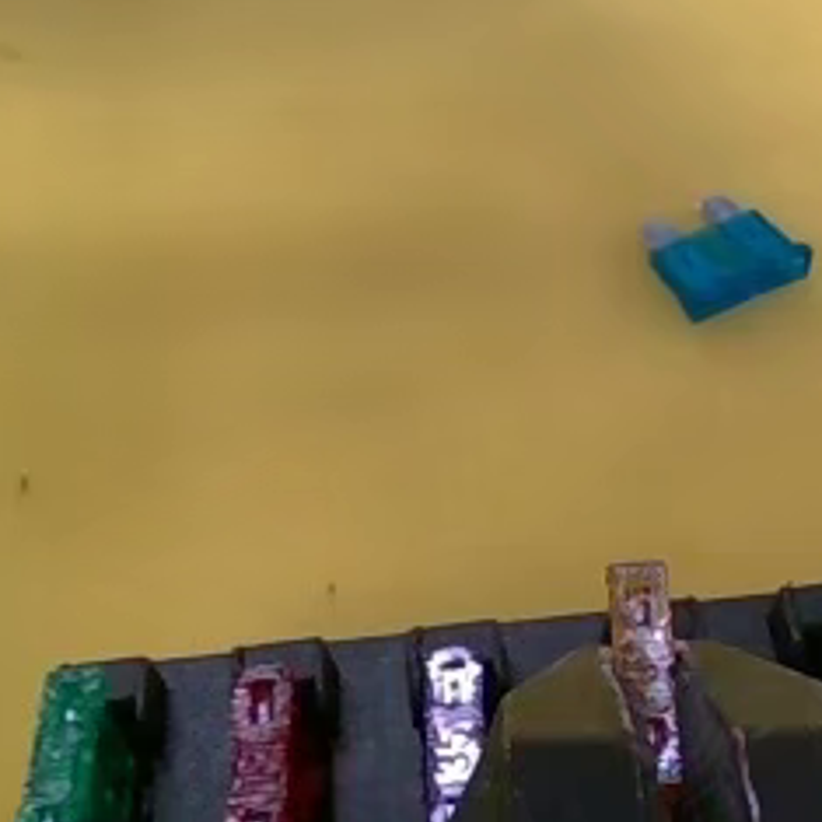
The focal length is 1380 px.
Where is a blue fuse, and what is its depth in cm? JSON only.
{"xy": [729, 264], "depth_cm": 17.8}
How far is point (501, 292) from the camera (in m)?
0.184
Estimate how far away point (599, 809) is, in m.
0.072
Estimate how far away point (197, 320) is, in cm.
17.9
